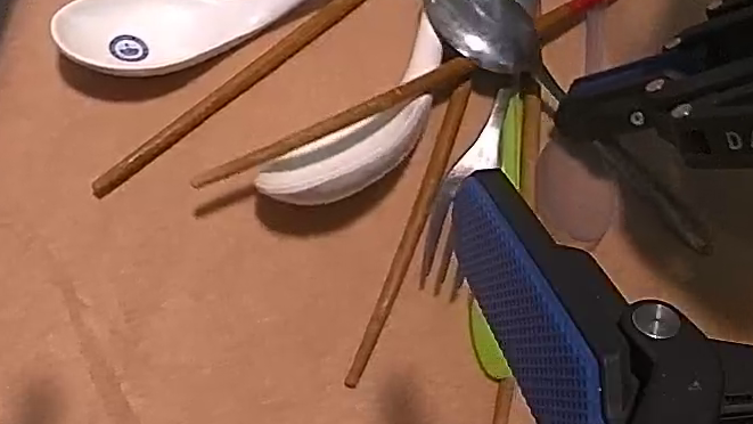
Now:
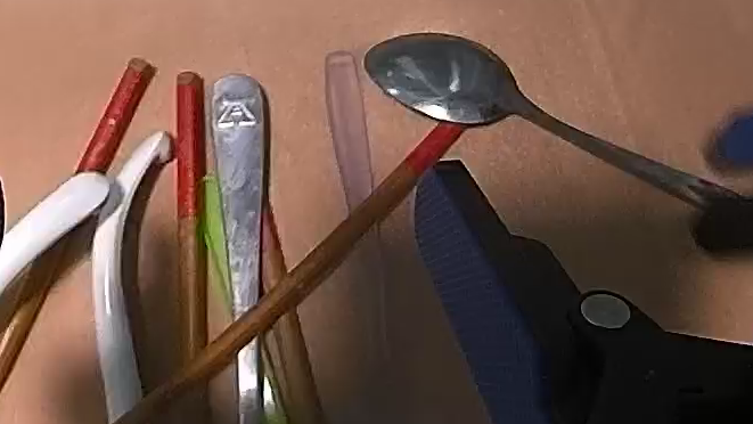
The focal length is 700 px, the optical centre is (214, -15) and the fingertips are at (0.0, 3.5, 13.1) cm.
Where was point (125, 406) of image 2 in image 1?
[422, 67]
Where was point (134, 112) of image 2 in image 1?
out of view
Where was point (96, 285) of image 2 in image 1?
out of view
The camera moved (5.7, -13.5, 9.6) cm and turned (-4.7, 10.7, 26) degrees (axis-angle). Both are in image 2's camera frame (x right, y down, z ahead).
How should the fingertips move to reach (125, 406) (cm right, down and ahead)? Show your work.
Match in image 1: (422, 67)
Lens distortion: too large to triangulate
Estimated depth ≈ 16.8 cm
Right of the camera ≈ -2.5 cm
Down from the camera ≈ 11.7 cm
Offset = (right, down, depth) - fingertips = (-2.5, 11.7, 16.8) - (0.0, 3.5, 13.1) = (-2.5, 8.2, 3.7) cm
Between the fingers? no
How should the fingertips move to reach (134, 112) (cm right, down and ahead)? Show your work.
Match in image 1: out of view, so can't triangulate
Estimated depth ≈ 22.3 cm
Right of the camera = (x - centre x) * depth / focal length = (134 - 214) * 22.3 / 700 = -2.5 cm
Down from the camera = (y - centre y) * depth / focal length = (112 - (-15)) * 22.3 / 700 = 4.0 cm
Offset = (right, down, depth) - fingertips = (-2.5, 4.0, 22.3) - (0.0, 3.5, 13.1) = (-2.5, 0.5, 9.2) cm
Between the fingers? no
